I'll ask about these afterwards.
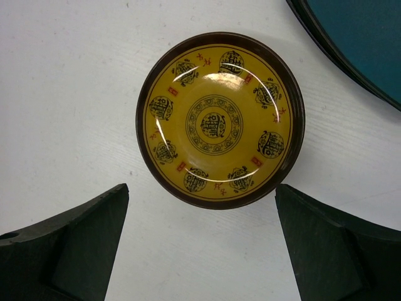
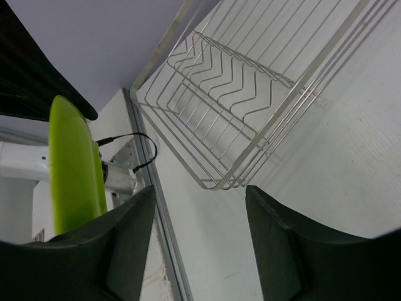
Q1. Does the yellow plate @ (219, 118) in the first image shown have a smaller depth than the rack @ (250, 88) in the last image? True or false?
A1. true

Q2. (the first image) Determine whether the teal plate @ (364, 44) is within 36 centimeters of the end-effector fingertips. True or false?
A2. true

